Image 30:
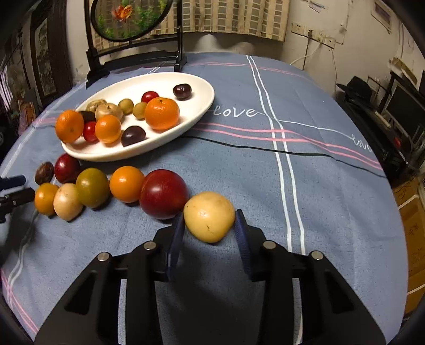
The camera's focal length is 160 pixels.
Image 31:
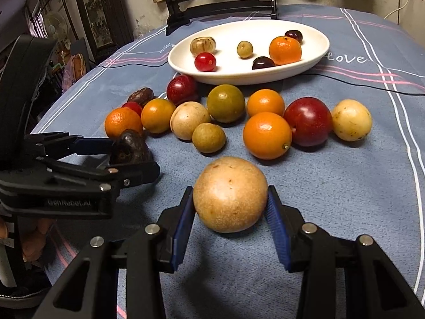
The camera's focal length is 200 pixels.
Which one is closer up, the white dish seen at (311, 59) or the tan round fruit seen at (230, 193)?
The closer one is the tan round fruit.

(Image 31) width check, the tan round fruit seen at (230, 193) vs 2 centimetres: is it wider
Yep

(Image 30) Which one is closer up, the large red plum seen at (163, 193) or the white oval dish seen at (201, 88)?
That would be the large red plum.

